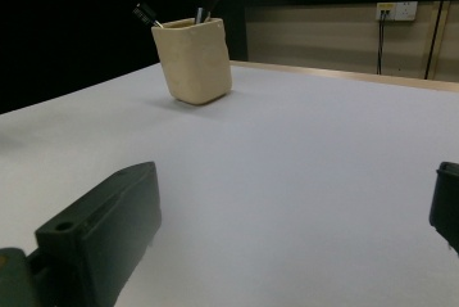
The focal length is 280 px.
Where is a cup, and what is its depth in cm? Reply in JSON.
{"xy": [190, 44], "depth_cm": 36.7}
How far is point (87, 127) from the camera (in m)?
0.389
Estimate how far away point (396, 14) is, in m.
1.266
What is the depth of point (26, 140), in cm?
37.1
